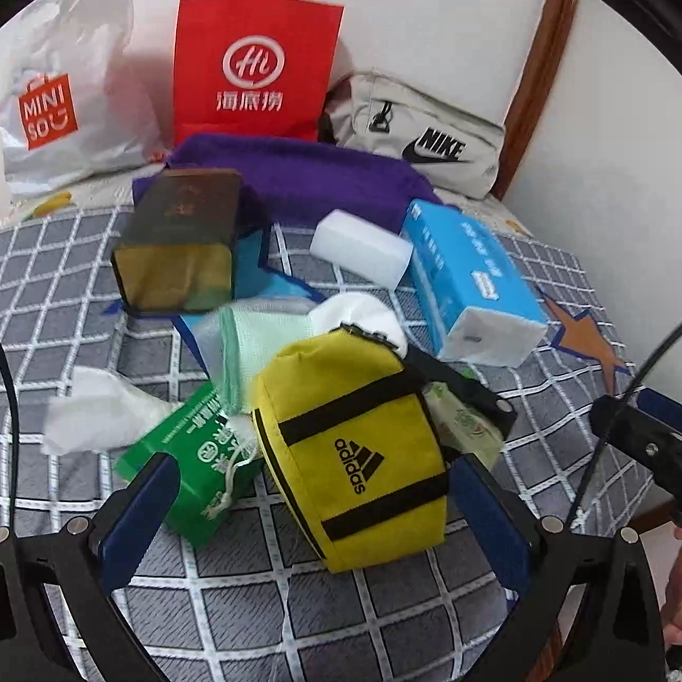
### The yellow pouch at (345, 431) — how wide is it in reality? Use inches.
3 inches

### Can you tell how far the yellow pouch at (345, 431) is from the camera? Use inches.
5 inches

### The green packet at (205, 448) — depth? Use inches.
6 inches

